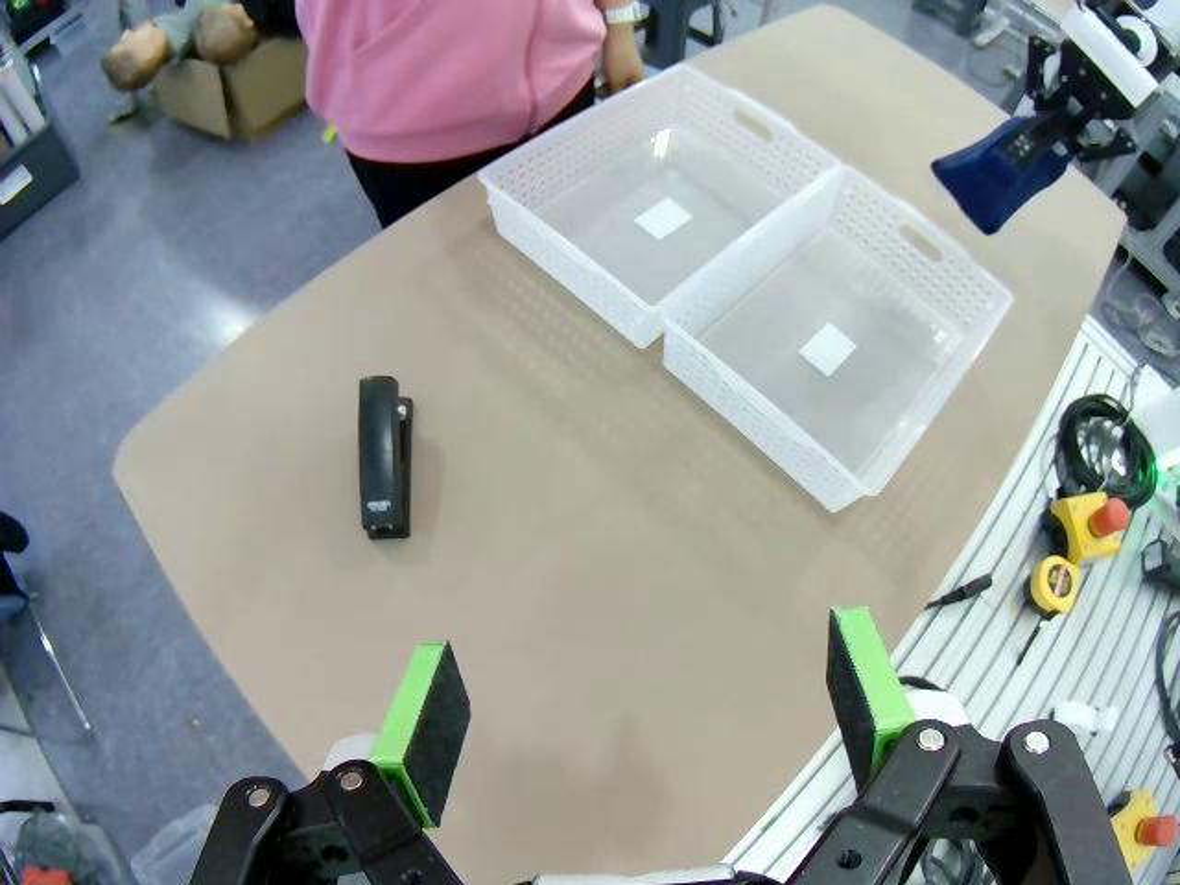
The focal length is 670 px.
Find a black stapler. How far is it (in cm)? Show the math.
Position in the image: (388, 413)
Endpoints: (385, 377), (385, 537)
Apparent size = 537 − 377 = 160 px
Actual size ≈ 11.9 cm
Distance from the camera = focal length × actual size ÷ apparent size = 670 × 11.9 ÷ 160 = 49.8 cm
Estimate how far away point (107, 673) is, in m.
1.222
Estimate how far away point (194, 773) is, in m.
1.153
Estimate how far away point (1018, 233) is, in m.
0.687
